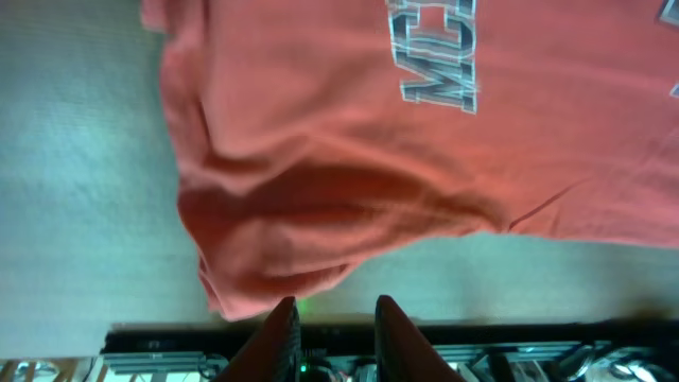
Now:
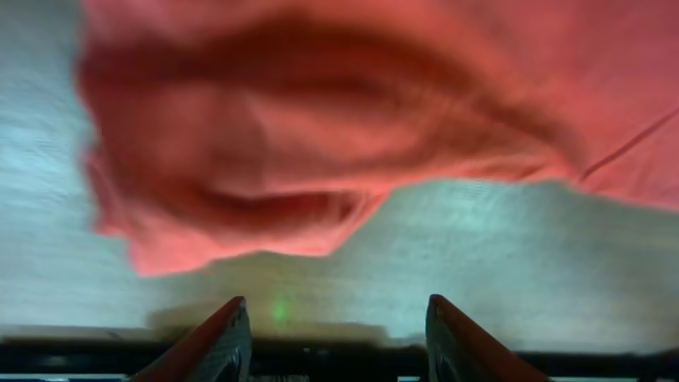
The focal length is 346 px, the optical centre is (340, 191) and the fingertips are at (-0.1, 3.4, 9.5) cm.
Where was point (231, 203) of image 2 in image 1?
[275, 279]
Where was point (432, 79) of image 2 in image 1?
[393, 192]
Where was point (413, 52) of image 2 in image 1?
[380, 176]
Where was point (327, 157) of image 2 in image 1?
[329, 250]
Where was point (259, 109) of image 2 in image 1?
[288, 230]
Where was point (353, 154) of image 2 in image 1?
[344, 245]
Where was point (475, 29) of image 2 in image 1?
[420, 160]
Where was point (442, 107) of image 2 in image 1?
[401, 208]
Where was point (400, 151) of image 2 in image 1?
[374, 238]
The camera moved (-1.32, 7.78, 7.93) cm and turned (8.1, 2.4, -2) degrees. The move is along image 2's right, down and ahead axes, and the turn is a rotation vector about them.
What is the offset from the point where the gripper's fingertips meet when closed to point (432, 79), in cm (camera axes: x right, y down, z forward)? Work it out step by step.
Match in image 1: (393, 192)
Lens distortion: small
With the camera's turn undone = (393, 192) rotated by (-8.1, -2.4, 2) degrees = (378, 243)
Parallax in y = 243 − 79 = 164 px
Pixels from centre = 243 − 191 = 52 px
Depth = (focal length × move down − pixels from centre × move ahead) ÷ parallax = (346 × 7.78 − 52 × 7.93) ÷ 164 = (2691.88 − 412.36) ÷ 164 = 2279.52 ÷ 164 = 13.9 cm
Right of the camera = (x − centre x) × depth ÷ focal length = (432 − 340) × 13.9 ÷ 346 = 3.7 cm
Down from the camera = (y − centre y) × depth ÷ focal length = (79 − 191) × 13.9 ÷ 346 = -4.5 cm
Offset = (right, down, depth) − fingertips = (3.7, -4.5, 13.9) − (-0.1, 3.4, 9.5) = (3.8, -7.9, 4.4) cm
Between the fingers? no
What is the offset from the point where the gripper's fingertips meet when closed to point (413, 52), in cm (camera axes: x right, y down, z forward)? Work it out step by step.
Match in image 1: (380, 176)
Lens distortion: small
With the camera's turn undone = (380, 176) rotated by (-8.1, -2.4, 2) degrees = (365, 226)
Parallax in y = 226 − 52 = 174 px
Pixels from centre = 226 − 191 = 35 px
Depth = (focal length × move down − pixels from centre × move ahead) ÷ parallax = (346 × 7.78 − 35 × 7.93) ÷ 174 = (2691.88 − 277.55) ÷ 174 = 2414.33 ÷ 174 = 13.9 cm
Right of the camera = (x − centre x) × depth ÷ focal length = (413 − 340) × 13.9 ÷ 346 = 2.9 cm
Down from the camera = (y − centre y) × depth ÷ focal length = (52 − 191) × 13.9 ÷ 346 = -5.6 cm
Offset = (right, down, depth) − fingertips = (2.9, -5.6, 13.9) − (-0.1, 3.4, 9.5) = (3.0, -9.0, 4.4) cm
Between the fingers? no
